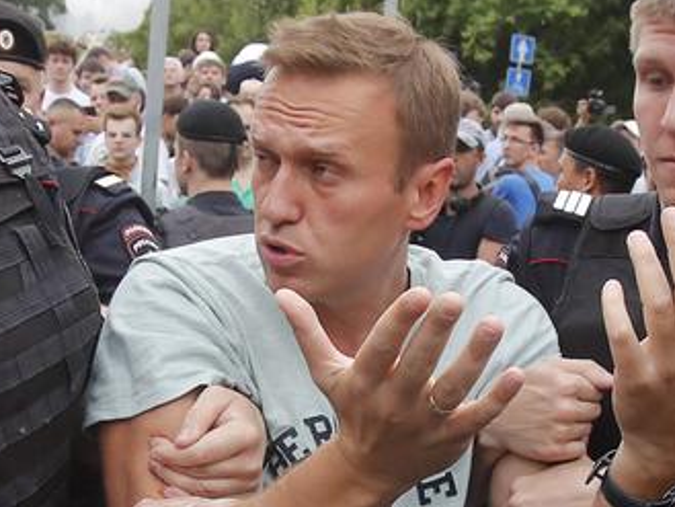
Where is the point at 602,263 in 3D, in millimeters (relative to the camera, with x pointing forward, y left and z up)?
(2029, -525, -21)

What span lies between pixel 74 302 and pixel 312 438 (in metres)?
0.47

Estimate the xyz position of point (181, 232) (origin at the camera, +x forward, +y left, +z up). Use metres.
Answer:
(4.27, 0.67, 0.09)

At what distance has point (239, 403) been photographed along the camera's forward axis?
149 cm

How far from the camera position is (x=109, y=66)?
835 centimetres

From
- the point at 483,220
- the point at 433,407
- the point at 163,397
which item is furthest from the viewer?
the point at 483,220

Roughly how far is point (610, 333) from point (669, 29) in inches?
34.4

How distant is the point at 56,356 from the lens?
5.29ft

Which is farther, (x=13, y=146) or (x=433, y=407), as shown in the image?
(x=13, y=146)

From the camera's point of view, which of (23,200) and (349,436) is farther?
(23,200)

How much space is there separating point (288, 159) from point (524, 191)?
18.1 feet

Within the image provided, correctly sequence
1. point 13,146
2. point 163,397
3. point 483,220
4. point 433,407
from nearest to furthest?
point 433,407, point 163,397, point 13,146, point 483,220

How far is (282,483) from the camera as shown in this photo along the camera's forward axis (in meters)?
1.32

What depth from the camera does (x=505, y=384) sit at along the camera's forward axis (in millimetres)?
1217

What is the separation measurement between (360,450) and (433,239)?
15.2 ft

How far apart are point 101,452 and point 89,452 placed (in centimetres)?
20

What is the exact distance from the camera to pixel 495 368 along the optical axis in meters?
1.77

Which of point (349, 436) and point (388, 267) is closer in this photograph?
point (349, 436)

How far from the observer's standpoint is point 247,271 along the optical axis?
1724 mm

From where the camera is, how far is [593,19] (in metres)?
26.7

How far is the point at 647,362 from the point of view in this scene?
4.28 feet

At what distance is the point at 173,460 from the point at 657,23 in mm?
1251

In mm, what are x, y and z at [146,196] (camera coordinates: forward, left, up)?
(4679, 904, 272)
